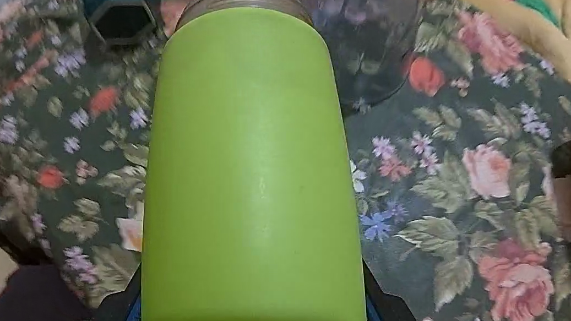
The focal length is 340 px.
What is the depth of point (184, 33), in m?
0.102
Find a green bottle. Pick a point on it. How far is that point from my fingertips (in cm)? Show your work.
Where the fingertips would meet: pixel (251, 273), depth ~ 12.9 cm
Green bottle: pixel (255, 320), depth ~ 7.0 cm
Forward = object depth - fingertip depth = 7.0 - 12.9 = -5.9 cm
Right of the fingertips ~ 0.0 cm
Down from the fingertips ~ -0.6 cm
Total distance = sqrt(forward**2 + right**2 + down**2) = sqrt((-5.9)**2 + 0.0**2 + (-0.6)**2) = 5.9 cm
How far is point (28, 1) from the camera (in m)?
0.350
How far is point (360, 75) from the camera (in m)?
0.167
